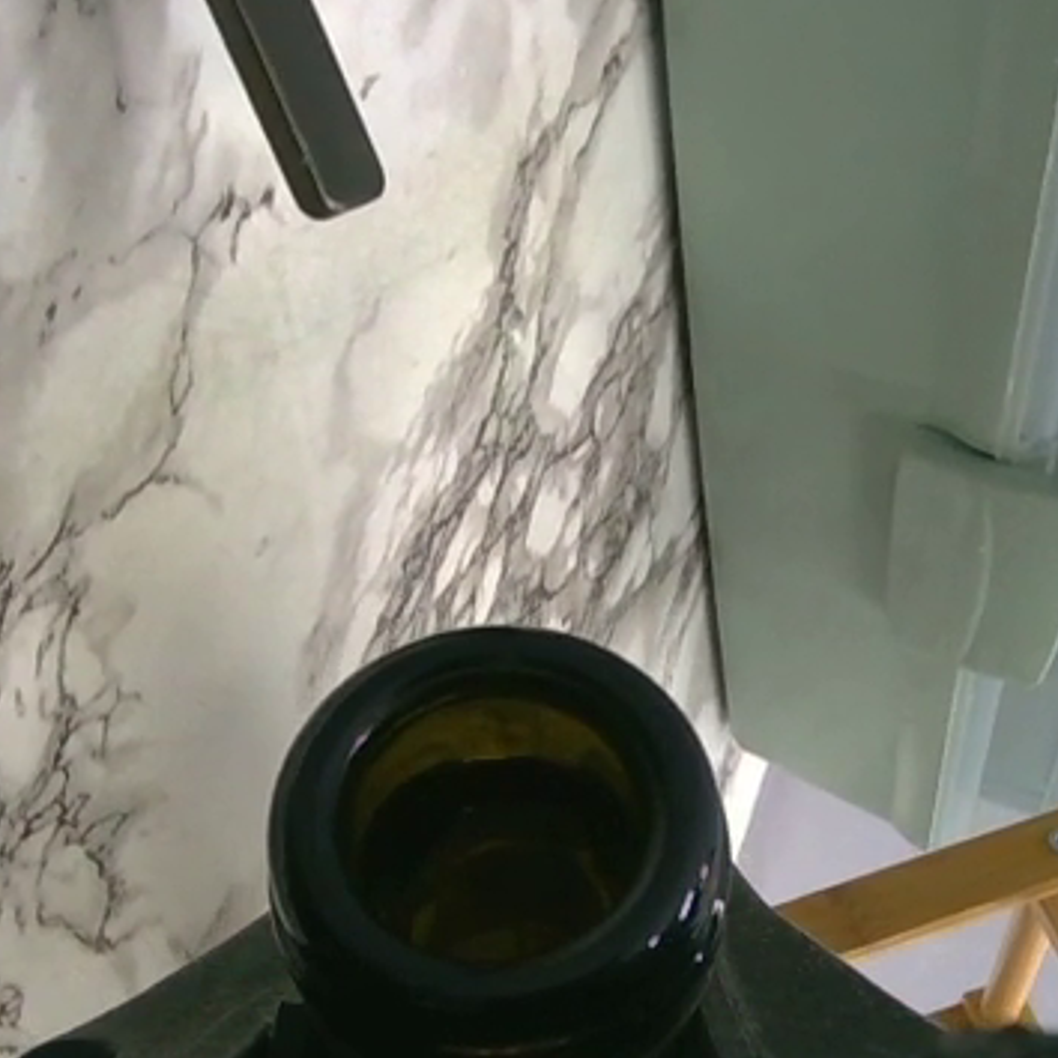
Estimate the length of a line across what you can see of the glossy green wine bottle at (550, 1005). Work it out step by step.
True size ~ 2.8 cm
Edge pixels: (312, 1005), (694, 1005)
Size in pixels = 694 - 312 = 382 px
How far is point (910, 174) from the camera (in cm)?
28.2
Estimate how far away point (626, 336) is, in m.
0.347
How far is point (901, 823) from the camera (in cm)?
51.7
